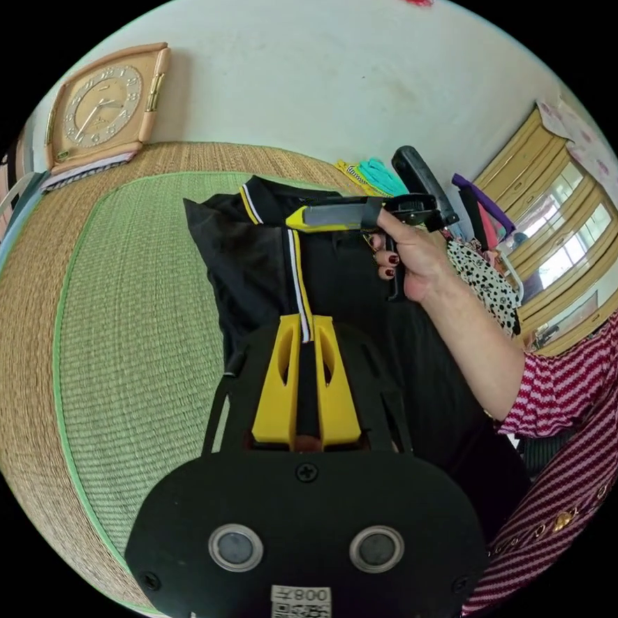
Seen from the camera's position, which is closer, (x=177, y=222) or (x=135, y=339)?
(x=135, y=339)

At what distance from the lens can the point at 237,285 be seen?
0.279 m

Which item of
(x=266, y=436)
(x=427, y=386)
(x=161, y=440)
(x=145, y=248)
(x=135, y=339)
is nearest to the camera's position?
(x=266, y=436)

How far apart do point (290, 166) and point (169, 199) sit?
482 millimetres

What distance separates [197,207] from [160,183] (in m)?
0.193

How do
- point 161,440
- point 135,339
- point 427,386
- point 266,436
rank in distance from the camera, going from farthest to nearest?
1. point 427,386
2. point 135,339
3. point 161,440
4. point 266,436

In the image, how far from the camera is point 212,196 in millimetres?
379

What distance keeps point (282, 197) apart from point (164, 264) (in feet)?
1.030

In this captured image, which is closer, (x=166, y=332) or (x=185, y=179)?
(x=166, y=332)

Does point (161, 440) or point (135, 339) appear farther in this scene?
point (135, 339)

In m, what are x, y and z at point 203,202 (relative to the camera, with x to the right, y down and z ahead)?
(-0.232, -0.240, 0.366)

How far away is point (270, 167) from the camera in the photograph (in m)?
0.572

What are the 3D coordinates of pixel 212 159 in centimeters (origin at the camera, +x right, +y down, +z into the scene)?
(-30.5, -48.4, 48.3)

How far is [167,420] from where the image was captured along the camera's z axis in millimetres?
178

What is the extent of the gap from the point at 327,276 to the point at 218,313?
0.212m

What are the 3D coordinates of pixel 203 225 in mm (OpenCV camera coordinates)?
(-182, -147, 299)

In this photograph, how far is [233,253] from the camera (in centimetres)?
29.8

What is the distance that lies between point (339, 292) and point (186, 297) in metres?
0.266

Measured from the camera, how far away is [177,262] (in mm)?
276

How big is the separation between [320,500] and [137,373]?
26.8 centimetres

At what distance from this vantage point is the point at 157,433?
16.1 cm

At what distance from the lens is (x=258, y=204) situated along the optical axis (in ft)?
1.252

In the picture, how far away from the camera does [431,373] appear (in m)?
0.370
